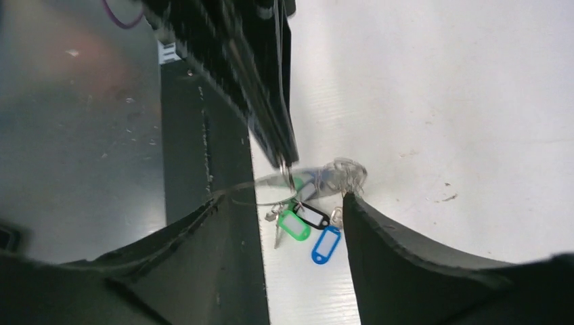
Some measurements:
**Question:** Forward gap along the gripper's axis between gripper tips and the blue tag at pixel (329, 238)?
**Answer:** Approx. 7.4 centimeters

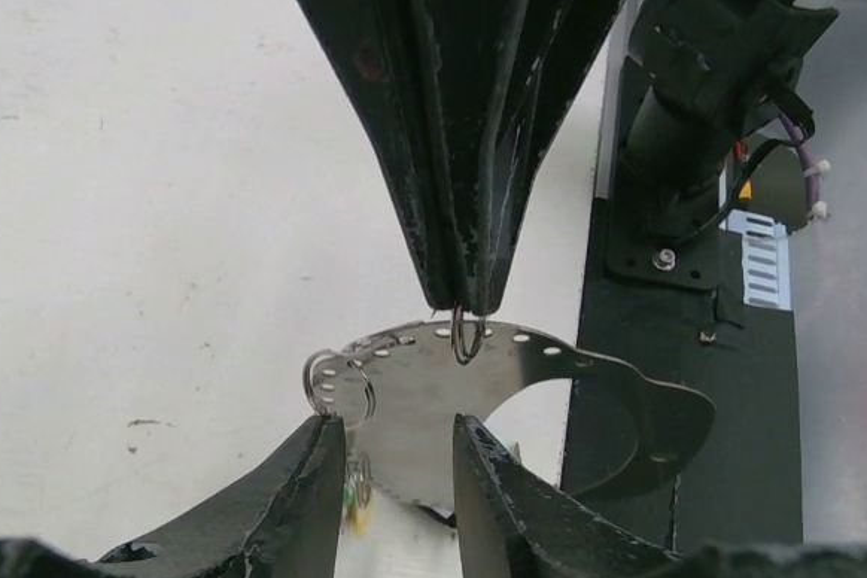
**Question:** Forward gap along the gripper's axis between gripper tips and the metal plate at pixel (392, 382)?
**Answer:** Approx. 1.9 centimeters

